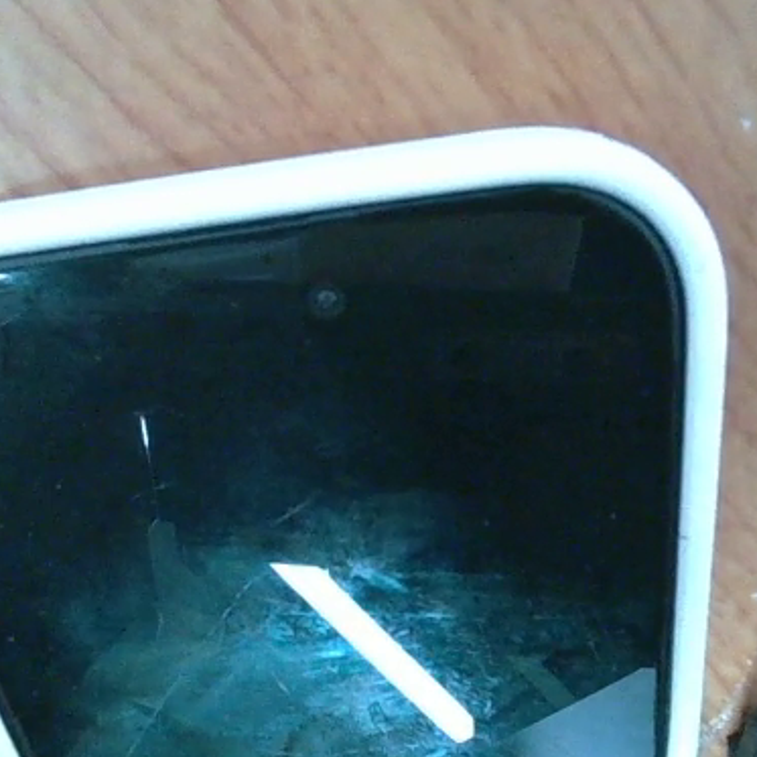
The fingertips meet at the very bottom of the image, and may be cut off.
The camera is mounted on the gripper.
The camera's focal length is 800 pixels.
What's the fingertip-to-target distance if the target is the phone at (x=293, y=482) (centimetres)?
3.9 centimetres
